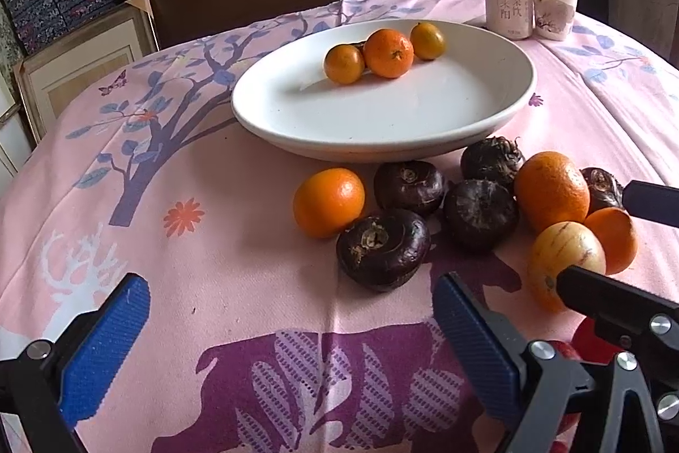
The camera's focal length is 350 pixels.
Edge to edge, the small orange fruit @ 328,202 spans 4.1 cm.
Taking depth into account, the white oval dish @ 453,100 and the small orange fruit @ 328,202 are 15.5 cm apart.
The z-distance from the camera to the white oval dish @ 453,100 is 25.2 cm.
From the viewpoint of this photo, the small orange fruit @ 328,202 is 17.5 cm away.
